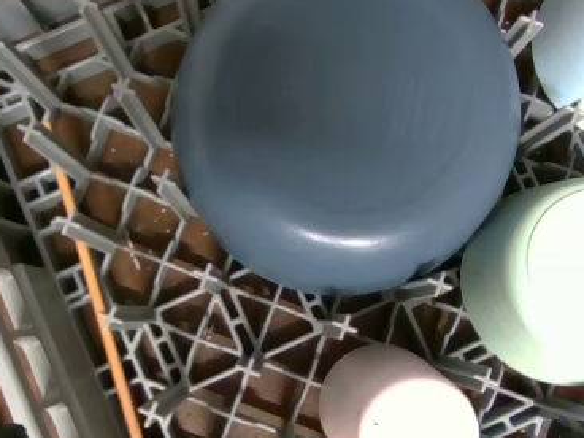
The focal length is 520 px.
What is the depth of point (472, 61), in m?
0.255
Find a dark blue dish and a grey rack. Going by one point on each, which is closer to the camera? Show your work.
Dark blue dish: pixel (345, 130), depth ≈ 25.2 cm
Grey rack: pixel (11, 202), depth ≈ 33.6 cm
Comparison: 25.2 < 33.6
Closer to the camera: dark blue dish
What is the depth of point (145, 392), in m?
0.333
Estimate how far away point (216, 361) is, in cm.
34.0
